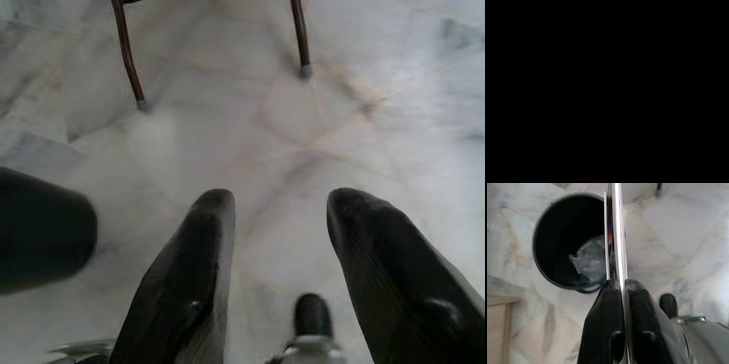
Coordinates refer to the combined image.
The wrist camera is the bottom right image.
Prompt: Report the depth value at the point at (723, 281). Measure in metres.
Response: ~0.635 metres

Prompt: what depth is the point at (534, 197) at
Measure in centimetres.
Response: ~87.2 centimetres

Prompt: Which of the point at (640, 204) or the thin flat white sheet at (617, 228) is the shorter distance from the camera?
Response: the thin flat white sheet at (617, 228)

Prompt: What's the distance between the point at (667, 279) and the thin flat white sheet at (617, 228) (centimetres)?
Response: ~63.1 centimetres

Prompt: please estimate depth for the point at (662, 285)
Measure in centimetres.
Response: ~68.1 centimetres

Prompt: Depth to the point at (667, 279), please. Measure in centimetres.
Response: ~67.9 centimetres

